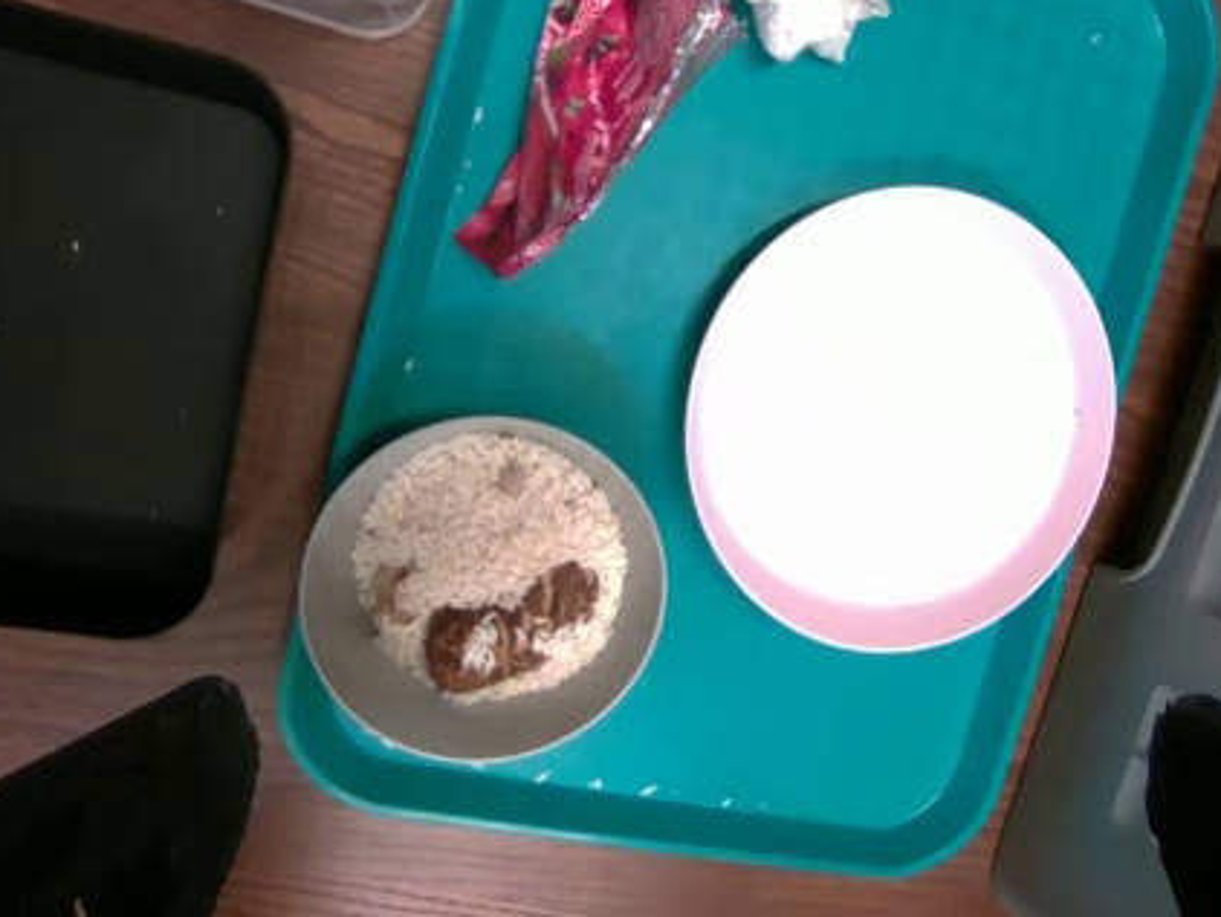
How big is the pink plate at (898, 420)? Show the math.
True size: about 18.8 cm
Edge pixels: (901, 189), (901, 649)
Size in the image = 649 - 189 = 460 px
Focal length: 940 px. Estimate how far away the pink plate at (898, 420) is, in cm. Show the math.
Distance = focal length * true size / size in the image = 940 * 18.8 / 460 = 38.4 cm
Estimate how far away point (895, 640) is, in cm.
39.1
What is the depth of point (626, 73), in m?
0.331
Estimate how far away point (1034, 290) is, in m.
0.390
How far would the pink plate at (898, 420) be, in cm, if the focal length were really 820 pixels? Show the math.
Distance = focal length * true size / size in the image = 820 * 18.8 / 460 = 33.5 cm
